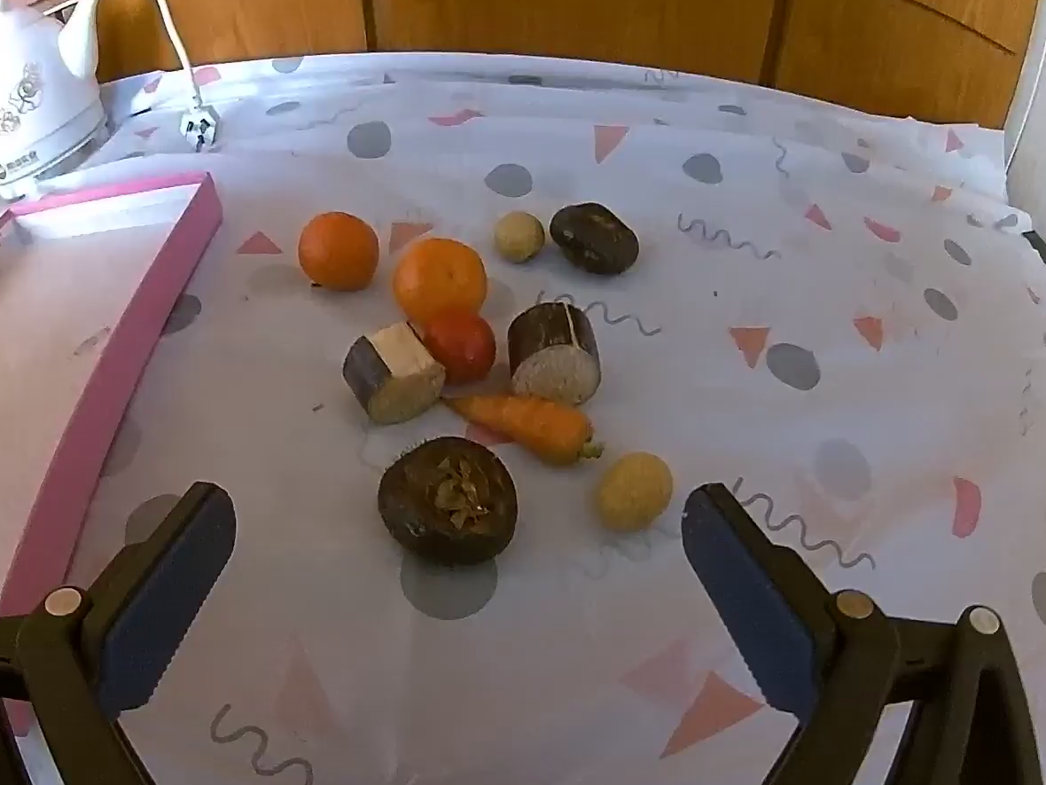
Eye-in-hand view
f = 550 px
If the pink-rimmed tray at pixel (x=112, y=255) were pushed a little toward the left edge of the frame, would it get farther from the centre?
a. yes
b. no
a
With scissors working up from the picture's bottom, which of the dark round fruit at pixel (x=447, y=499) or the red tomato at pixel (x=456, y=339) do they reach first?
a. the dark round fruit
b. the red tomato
a
